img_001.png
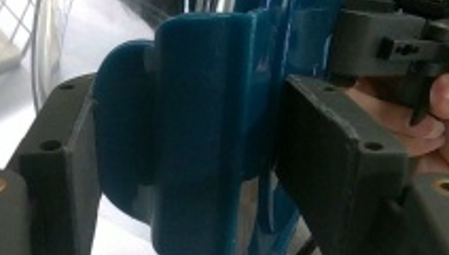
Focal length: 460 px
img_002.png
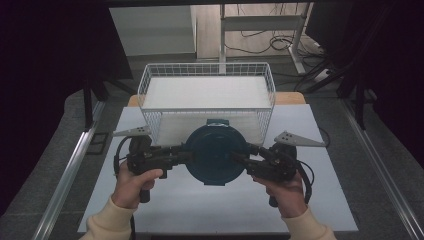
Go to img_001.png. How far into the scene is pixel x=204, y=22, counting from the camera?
Roughly 0.091 m.

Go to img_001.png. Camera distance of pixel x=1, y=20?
Roughly 0.453 m.

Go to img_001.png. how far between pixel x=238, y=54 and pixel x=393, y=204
Roughly 0.039 m.

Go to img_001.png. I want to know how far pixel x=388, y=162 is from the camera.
Roughly 0.083 m.

